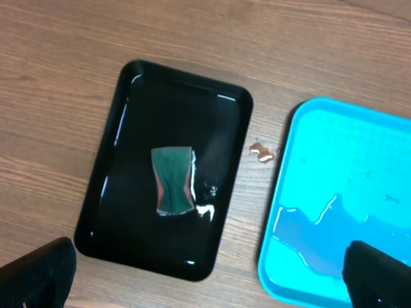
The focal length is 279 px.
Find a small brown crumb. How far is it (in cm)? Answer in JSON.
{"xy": [260, 153], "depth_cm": 42.3}
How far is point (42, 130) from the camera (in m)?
0.404
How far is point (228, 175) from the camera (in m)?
0.415
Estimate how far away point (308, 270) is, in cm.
41.5
